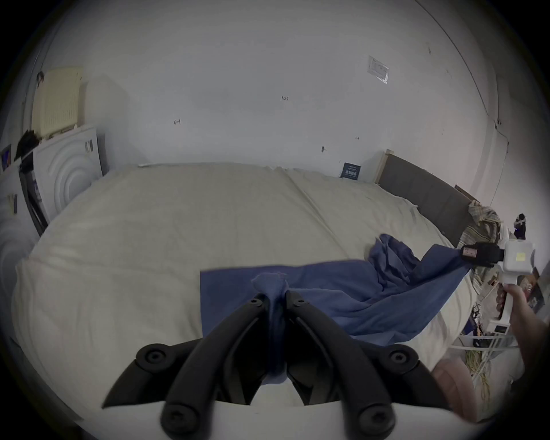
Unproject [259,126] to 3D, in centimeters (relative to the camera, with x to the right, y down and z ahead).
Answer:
(-9.5, -57.9, 89.8)

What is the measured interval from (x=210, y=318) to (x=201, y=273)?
0.337 feet

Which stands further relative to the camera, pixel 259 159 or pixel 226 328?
pixel 259 159

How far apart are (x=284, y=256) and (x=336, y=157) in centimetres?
102.4

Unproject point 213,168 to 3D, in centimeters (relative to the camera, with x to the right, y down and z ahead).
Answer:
(-32.4, -27.1, 79.1)

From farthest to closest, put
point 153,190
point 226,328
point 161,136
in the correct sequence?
point 161,136
point 153,190
point 226,328

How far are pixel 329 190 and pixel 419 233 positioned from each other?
0.535 meters

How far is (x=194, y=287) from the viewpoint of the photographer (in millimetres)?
268

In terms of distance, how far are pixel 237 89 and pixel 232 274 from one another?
3.223 feet

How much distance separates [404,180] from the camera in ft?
3.052

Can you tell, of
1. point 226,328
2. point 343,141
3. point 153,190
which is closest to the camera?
point 226,328

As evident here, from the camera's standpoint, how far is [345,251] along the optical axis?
438 mm

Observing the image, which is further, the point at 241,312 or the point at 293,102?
the point at 293,102

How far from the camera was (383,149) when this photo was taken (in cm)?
112.1

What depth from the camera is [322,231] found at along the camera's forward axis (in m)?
0.499

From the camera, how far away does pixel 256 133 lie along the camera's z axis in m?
0.919

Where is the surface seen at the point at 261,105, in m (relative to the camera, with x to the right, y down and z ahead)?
(-0.079, -0.691, 0.823)

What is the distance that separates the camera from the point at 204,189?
590 mm

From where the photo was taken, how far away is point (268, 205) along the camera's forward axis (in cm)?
57.1

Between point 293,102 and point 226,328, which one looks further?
point 293,102

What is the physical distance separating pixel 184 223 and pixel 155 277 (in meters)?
0.182

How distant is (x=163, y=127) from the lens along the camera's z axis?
0.753 meters

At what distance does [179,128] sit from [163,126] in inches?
4.47
